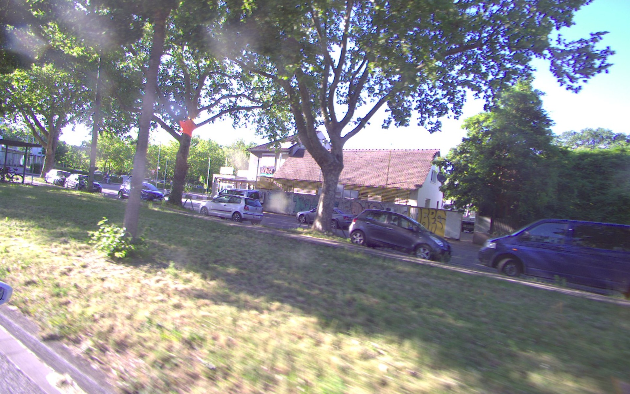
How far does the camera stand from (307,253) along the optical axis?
8176 mm

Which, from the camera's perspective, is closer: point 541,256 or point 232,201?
point 541,256

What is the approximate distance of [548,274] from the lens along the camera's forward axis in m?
8.97

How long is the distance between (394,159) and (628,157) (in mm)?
15138

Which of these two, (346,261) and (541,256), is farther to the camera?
(541,256)

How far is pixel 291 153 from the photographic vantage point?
118 ft

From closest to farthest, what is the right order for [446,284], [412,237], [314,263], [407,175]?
[446,284]
[314,263]
[412,237]
[407,175]

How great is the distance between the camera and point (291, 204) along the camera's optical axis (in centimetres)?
2967

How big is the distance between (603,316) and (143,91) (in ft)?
27.0

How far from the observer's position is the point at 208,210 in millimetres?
17724

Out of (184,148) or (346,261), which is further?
(184,148)

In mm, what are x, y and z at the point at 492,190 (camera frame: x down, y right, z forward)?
(-865, 10196, 18819)

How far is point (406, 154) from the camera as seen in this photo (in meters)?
29.0

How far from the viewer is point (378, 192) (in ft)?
89.1

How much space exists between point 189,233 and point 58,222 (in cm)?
332

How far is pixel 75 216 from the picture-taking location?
1006 cm

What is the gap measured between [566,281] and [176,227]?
36.4 ft

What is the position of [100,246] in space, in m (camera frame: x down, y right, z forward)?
(0.74, -4.10, 6.14)

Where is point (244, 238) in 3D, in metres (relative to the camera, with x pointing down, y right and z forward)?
(0.92, -2.13, 9.55)

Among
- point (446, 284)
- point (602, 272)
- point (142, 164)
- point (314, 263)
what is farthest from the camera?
point (602, 272)

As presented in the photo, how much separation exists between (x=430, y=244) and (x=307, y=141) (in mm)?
6524

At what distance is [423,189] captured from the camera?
25.9m

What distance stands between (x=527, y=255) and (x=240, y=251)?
7994 mm
